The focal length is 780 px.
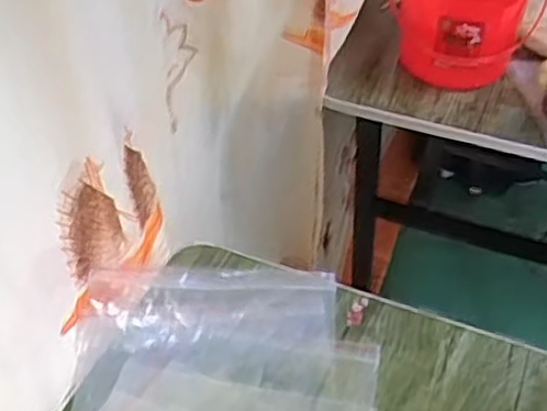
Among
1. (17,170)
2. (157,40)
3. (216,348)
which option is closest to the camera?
(17,170)

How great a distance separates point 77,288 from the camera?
0.728m

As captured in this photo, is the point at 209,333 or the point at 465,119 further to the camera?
the point at 465,119

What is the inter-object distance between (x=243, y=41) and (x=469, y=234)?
1.567ft

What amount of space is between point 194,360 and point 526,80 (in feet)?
2.012

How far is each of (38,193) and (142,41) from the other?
222mm

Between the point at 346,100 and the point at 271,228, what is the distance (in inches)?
12.17

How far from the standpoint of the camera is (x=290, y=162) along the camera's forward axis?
1179 millimetres

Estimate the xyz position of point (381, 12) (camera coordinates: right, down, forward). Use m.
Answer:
(0.161, -0.286, 1.160)

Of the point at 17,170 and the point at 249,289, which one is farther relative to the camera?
the point at 249,289

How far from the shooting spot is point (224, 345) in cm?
76.8

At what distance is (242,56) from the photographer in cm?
98.3

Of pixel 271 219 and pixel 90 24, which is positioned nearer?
pixel 90 24

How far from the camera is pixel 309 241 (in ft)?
4.390

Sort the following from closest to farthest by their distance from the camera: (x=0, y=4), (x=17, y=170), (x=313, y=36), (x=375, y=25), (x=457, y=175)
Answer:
(x=0, y=4) < (x=17, y=170) < (x=313, y=36) < (x=375, y=25) < (x=457, y=175)

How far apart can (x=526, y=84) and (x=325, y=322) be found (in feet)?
1.615

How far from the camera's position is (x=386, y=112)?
1025mm

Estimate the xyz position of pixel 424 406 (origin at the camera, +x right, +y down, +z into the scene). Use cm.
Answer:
(14.3, 18.9, 73.0)

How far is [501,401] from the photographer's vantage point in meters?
0.728

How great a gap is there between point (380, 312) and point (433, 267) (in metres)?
1.019

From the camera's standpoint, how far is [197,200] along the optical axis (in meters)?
1.145

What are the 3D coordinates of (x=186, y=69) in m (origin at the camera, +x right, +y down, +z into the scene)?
(-0.103, -0.162, 0.950)

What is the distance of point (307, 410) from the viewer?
0.722 metres
